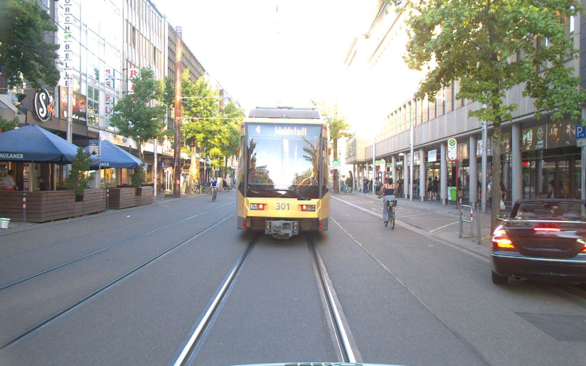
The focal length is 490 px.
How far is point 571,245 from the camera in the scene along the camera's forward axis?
22.4 feet

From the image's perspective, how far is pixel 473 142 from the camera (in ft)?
85.6

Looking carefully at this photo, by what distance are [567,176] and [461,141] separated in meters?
9.70

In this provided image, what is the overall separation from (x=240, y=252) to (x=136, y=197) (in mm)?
17567

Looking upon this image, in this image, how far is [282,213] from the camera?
36.8 feet

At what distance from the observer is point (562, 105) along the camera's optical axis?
13360 mm

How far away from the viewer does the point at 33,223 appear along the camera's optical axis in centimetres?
1600

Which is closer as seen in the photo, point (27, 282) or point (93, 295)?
point (93, 295)

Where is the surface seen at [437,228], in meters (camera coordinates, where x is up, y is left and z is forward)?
(-1.60, -4.82, 17.06)

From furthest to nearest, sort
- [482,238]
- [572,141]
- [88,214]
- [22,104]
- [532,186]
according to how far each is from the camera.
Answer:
[532,186], [22,104], [88,214], [572,141], [482,238]

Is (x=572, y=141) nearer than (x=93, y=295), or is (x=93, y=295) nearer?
(x=93, y=295)

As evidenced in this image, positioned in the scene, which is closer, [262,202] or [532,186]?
[262,202]

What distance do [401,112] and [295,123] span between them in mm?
31253

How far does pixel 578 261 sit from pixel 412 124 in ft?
106

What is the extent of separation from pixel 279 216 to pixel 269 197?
0.55 meters

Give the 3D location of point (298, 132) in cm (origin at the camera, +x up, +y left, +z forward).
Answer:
(111, -2, 1206)

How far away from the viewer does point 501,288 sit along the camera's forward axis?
24.6 ft

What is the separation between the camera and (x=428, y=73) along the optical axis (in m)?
15.4

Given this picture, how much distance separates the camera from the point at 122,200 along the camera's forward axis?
24.0 m

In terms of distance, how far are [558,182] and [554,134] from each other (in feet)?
20.8

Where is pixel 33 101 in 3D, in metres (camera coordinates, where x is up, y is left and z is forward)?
(3.91, 13.70, 25.54)

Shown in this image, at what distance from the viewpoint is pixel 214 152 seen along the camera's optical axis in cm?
5831

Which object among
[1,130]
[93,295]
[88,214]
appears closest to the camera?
[93,295]
